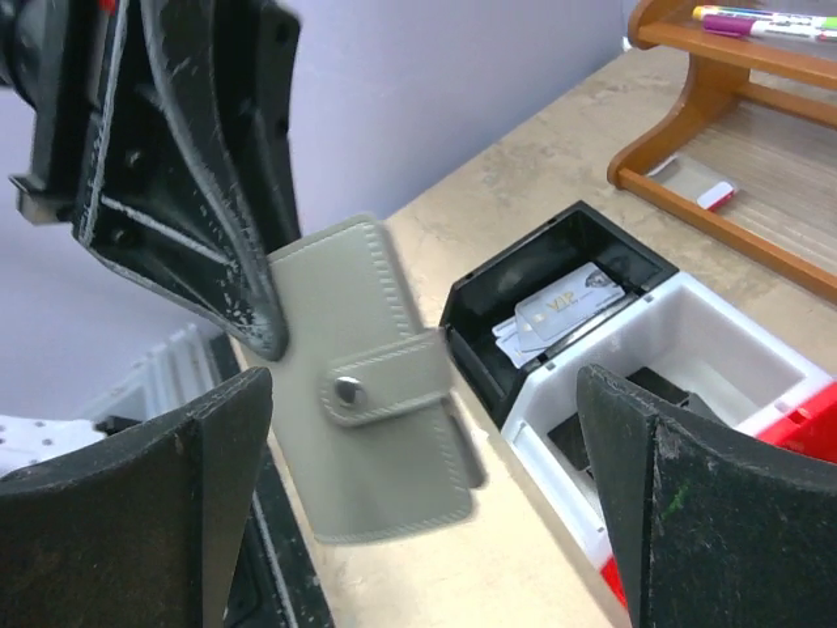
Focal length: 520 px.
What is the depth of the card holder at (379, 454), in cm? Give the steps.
Actual size: about 10.5 cm
Edge pixels: (303, 238), (413, 532)
Apparent size = sqrt((413 - 303)^2 + (532 - 238)^2) = 314 px
Depth = focal length * actual size / apparent size = 520 * 10.5 / 314 = 17.4 cm
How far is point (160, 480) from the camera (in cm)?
8.7
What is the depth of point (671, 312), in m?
0.391
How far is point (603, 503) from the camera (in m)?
0.129
